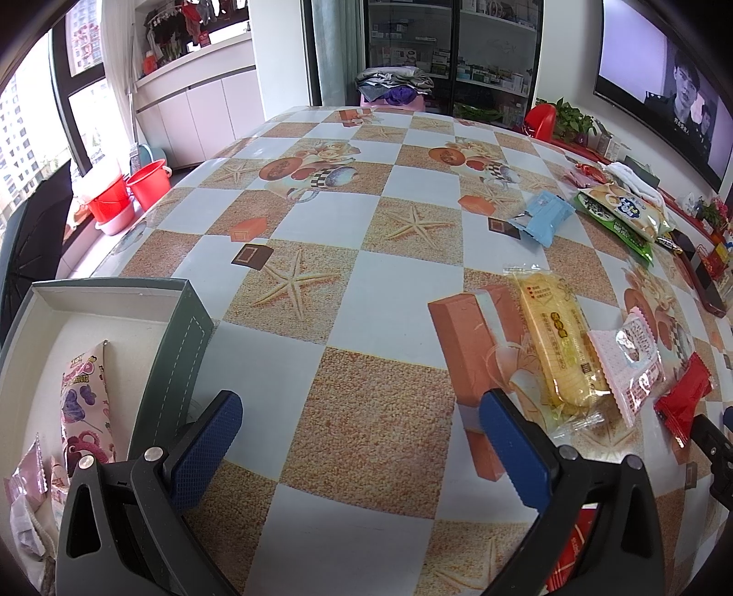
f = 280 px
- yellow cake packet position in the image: x=556, y=339
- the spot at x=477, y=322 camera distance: 13 cm
